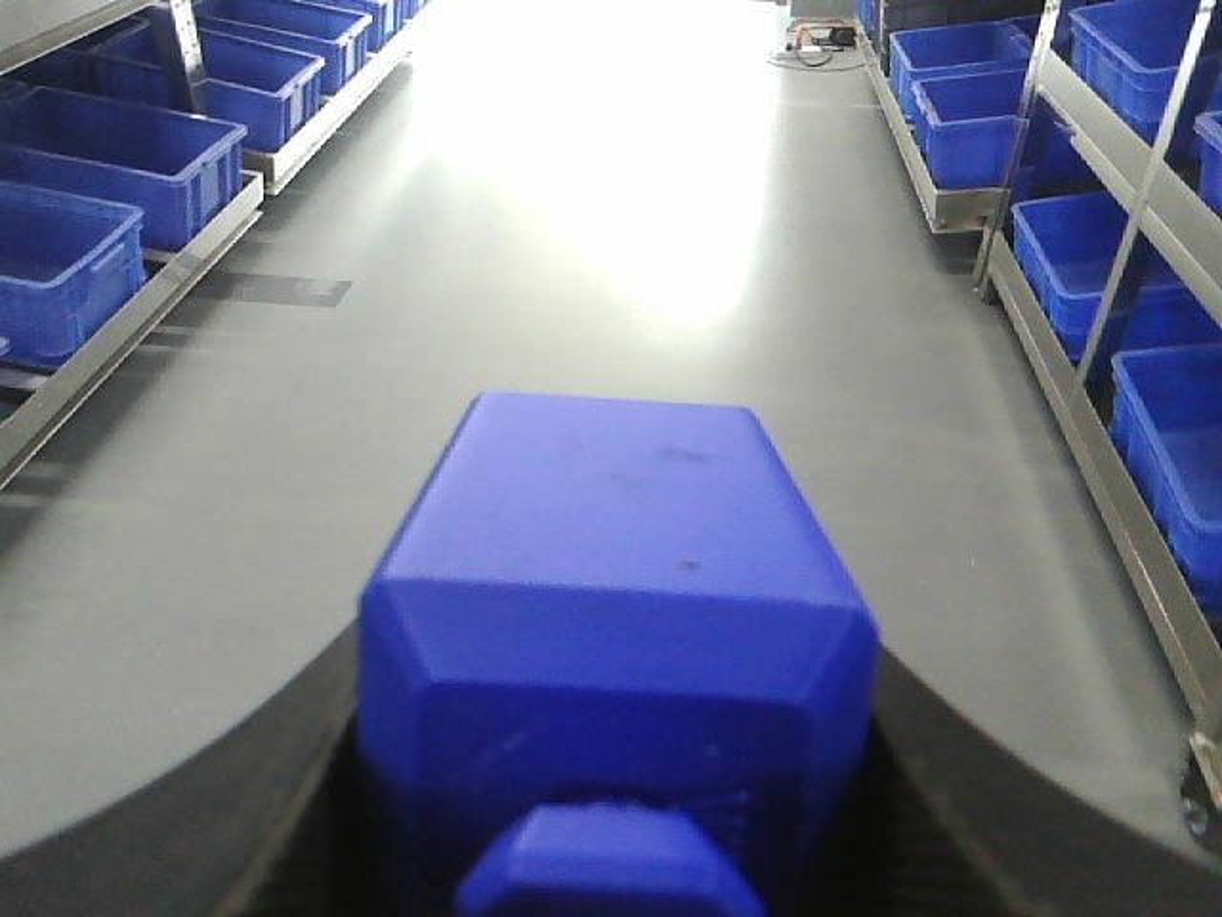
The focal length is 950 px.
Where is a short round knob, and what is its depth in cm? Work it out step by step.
Position in the image: (611, 860)
Endpoints: (480, 859), (730, 859)
Apparent size = 730 - 480 = 250 px
Actual size: about 1.9 cm
Depth = focal length * actual size / apparent size = 950 * 1.9 / 250 = 7.2 cm
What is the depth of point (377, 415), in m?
1.891
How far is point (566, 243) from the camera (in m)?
2.540
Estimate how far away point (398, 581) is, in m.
0.084
